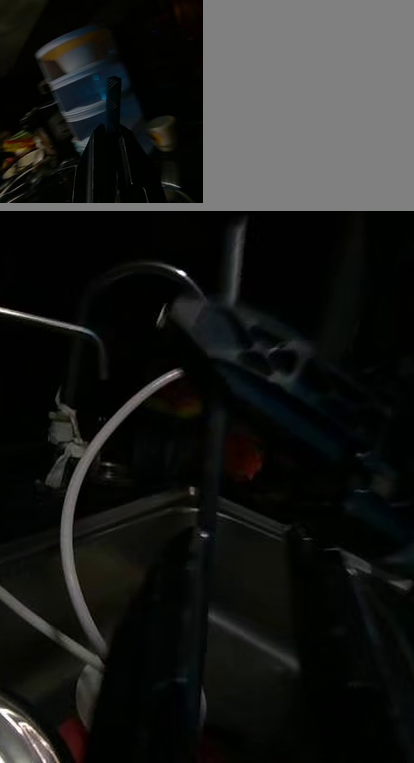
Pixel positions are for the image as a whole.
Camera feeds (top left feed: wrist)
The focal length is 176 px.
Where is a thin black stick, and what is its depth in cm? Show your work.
Position in the image: (112, 103)
Edge pixels: (111, 132), (114, 76)
Apparent size = sqrt((114 - 111)^2 + (132 - 76)^2) = 56 px
Actual size ≈ 3.1 cm
Distance = focal length * actual size / apparent size = 176 * 3.1 / 56 = 9.7 cm
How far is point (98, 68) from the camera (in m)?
0.475
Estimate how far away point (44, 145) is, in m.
0.797
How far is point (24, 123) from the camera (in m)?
0.721
